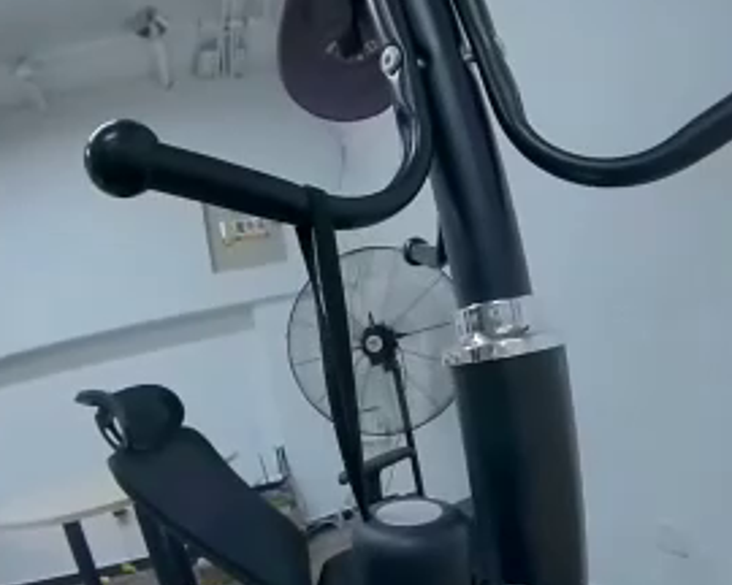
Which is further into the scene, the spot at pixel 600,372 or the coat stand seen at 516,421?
spot at pixel 600,372
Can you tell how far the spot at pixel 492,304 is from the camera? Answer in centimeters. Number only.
15.9
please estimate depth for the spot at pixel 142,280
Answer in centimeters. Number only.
222.2
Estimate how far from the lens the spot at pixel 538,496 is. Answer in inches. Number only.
5.5
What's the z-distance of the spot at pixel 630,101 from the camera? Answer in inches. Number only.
35.1
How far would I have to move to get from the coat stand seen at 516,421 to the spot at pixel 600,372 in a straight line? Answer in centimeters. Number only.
108.1
